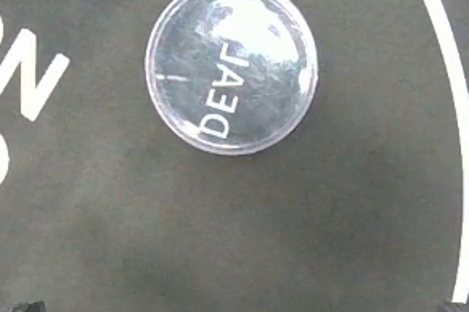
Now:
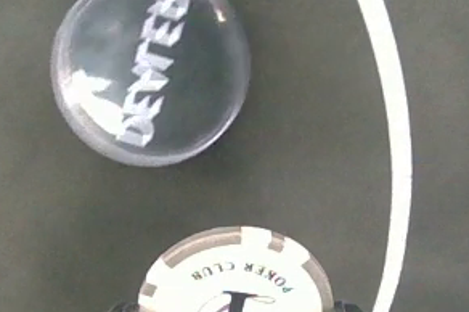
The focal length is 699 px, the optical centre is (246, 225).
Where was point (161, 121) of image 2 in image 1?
[238, 116]
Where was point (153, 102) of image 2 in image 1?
[231, 99]
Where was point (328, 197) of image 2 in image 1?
[398, 197]
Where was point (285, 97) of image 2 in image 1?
[355, 97]
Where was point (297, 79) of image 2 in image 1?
[367, 80]
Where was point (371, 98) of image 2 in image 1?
[439, 99]
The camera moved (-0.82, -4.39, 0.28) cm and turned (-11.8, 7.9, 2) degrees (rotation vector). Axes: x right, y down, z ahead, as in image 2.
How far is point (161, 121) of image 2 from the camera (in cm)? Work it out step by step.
Match in image 1: (238, 116)
Lens distortion: small
With the camera's turn undone = (238, 116) rotated by (11.8, -7.9, -2) degrees = (131, -39)
Shift in y = -39 − 121 = -160 px
Pixels from centre = -39 − 225 = -264 px
Depth = (focal length × move down − pixels from centre × move ahead) ÷ shift = (699 × (-4.39) − (-264) × 0.28) ÷ (-160) = (-3068.61 − (-73.92)) ÷ (-160) = -2994.69 ÷ (-160) = 18.7 cm
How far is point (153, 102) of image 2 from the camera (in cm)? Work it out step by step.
Match in image 1: (231, 99)
Lens distortion: small
With the camera's turn undone = (231, 99) rotated by (11.8, -7.9, -2) degrees = (122, -58)
Shift in y = -58 − 102 = -160 px
Pixels from centre = -58 − 225 = -283 px
Depth = (focal length × move down − pixels from centre × move ahead) ÷ shift = (699 × (-4.39) − (-283) × 0.28) ÷ (-160) = (-3068.61 − (-79.24)) ÷ (-160) = -2989.37 ÷ (-160) = 18.7 cm
